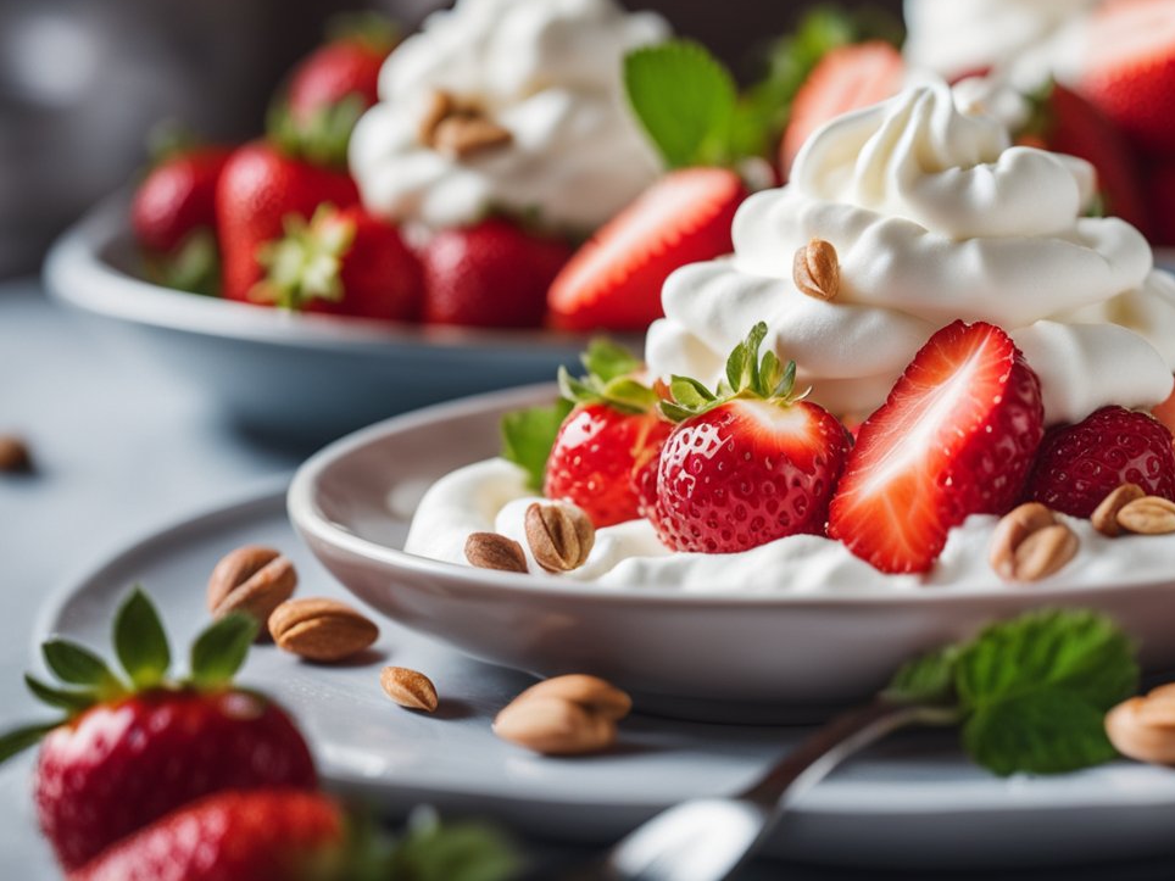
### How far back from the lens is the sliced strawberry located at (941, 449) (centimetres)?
It's roughly 42.3 cm from the lens.

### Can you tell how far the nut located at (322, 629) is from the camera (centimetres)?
The nut located at (322, 629) sits about 45.7 cm away.

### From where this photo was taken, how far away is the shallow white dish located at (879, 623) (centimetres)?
About 40.5 cm from the camera.

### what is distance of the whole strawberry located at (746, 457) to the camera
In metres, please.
Maybe 0.429 m.

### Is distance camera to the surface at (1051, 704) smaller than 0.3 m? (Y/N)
N

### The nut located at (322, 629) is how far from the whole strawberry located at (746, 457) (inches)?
It comes to 3.0 in.

